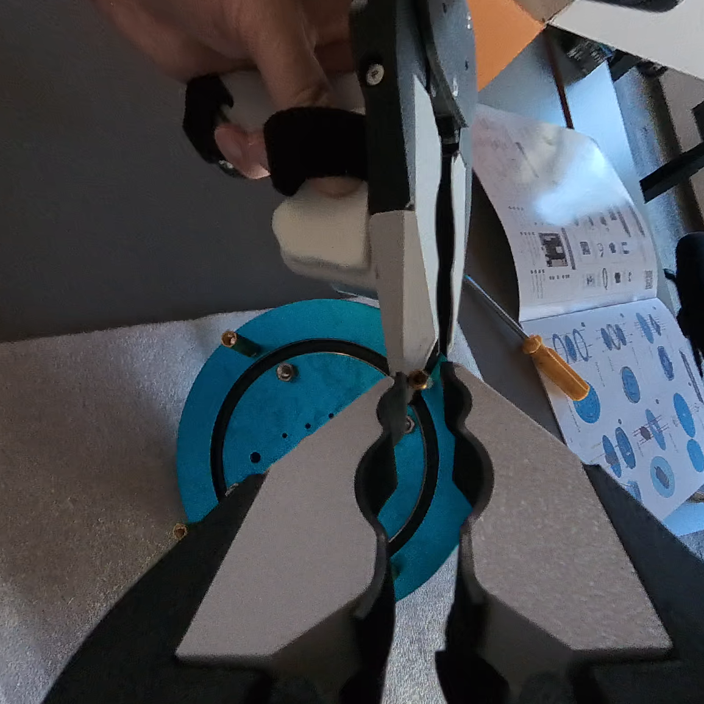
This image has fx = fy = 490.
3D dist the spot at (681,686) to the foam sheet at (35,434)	0.211 m
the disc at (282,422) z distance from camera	0.193 m
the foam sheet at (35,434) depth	0.196 m
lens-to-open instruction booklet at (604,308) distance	0.473 m
